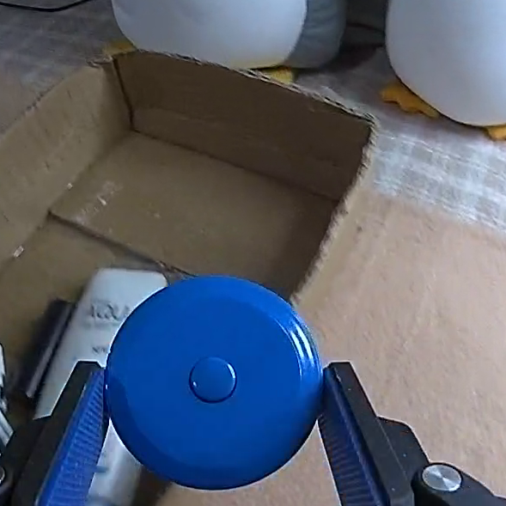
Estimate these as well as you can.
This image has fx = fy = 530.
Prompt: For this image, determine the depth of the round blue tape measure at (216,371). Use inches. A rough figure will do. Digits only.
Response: 4

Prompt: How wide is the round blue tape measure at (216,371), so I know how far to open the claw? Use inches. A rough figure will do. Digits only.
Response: 2

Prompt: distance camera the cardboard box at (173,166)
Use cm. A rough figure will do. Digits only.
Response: 31

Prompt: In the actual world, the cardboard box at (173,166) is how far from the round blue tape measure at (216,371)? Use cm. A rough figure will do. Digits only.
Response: 21

